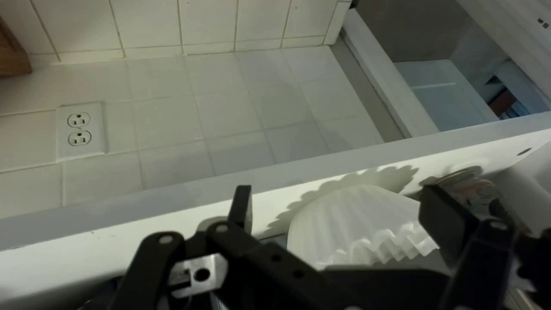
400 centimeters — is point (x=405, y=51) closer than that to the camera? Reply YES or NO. YES.
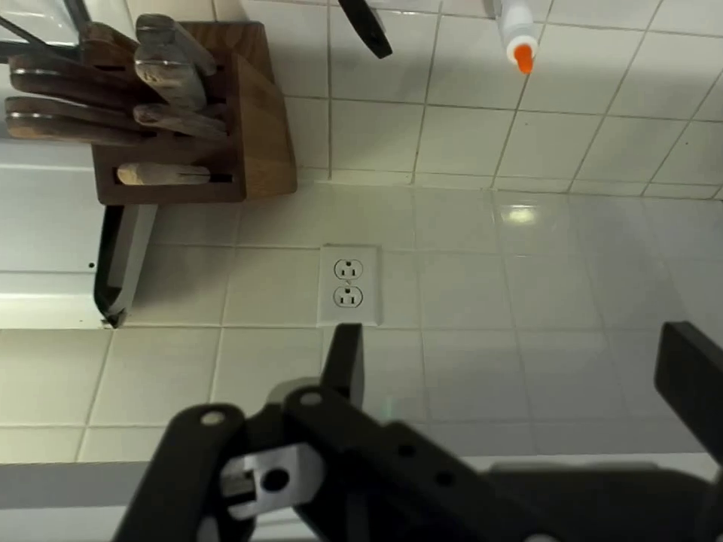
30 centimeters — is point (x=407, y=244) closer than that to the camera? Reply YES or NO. NO.
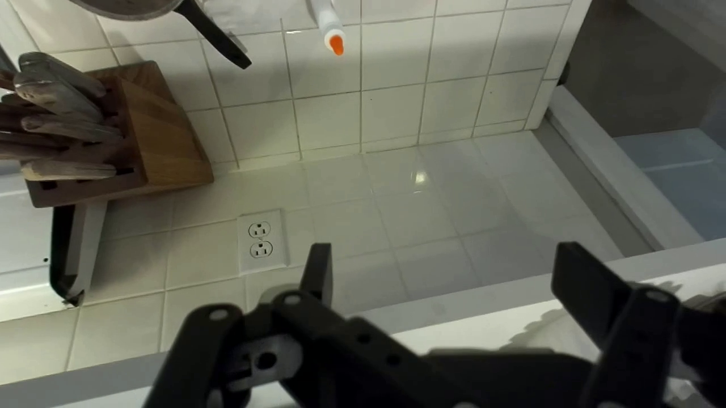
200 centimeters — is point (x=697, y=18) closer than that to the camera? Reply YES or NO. YES.
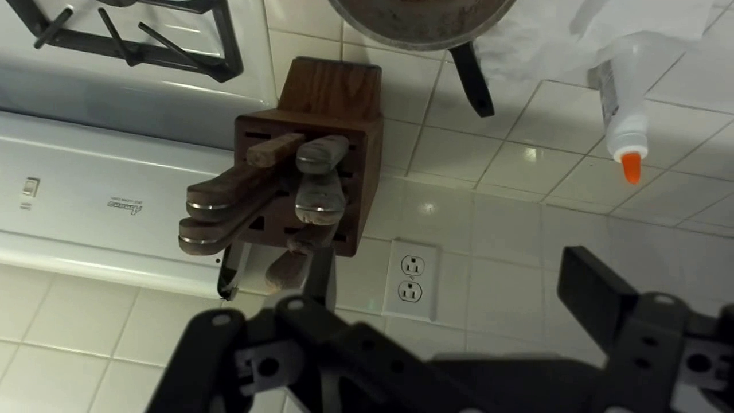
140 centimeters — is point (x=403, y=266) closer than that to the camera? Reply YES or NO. YES.
